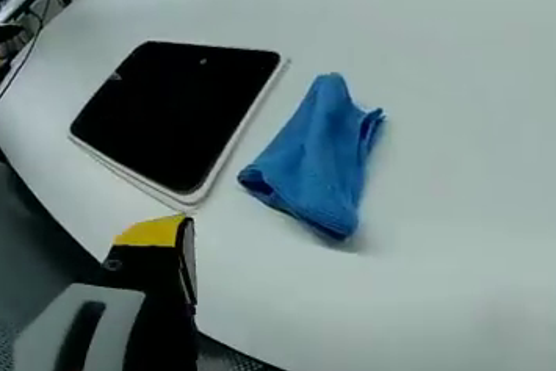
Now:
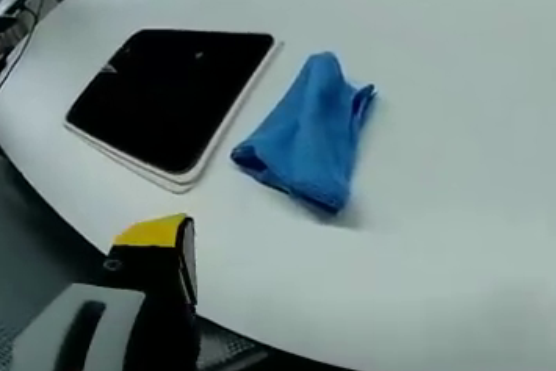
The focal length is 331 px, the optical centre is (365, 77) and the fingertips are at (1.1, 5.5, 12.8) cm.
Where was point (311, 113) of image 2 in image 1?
[318, 136]
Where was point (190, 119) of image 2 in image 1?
[196, 137]
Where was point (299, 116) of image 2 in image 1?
[306, 141]
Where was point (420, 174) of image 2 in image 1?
[427, 198]
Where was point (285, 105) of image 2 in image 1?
[292, 128]
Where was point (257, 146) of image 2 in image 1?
[264, 170]
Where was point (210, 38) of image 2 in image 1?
[216, 52]
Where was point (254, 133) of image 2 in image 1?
[261, 156]
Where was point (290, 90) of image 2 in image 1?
[297, 112]
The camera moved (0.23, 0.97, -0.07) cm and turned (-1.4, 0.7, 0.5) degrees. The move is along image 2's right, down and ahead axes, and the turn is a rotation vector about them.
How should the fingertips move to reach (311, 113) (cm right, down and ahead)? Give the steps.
Match in image 1: (318, 136)
Lens distortion: too large to triangulate
Depth by eye ≈ 20.0 cm
Right of the camera = (x − centre x) × depth ÷ focal length = (311 − 365) × 20.0 ÷ 331 = -3.3 cm
Down from the camera = (y − centre y) × depth ÷ focal length = (113 − 77) × 20.0 ÷ 331 = 2.2 cm
Offset = (right, down, depth) − fingertips = (-3.3, 2.2, 20.0) − (1.1, 5.5, 12.8) = (-4.4, -3.3, 7.2) cm
Would the fingertips close on that exact spot? no
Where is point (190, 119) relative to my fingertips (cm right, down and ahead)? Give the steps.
Match in image 1: (196, 137)
Lens distortion: too large to triangulate
Depth by eye ≈ 22.9 cm
Right of the camera ≈ -13.5 cm
Down from the camera ≈ 3.3 cm
Offset = (right, down, depth) − fingertips = (-13.5, 3.3, 22.9) − (1.1, 5.5, 12.8) = (-14.6, -2.2, 10.1) cm
Would the fingertips close on that exact spot? no
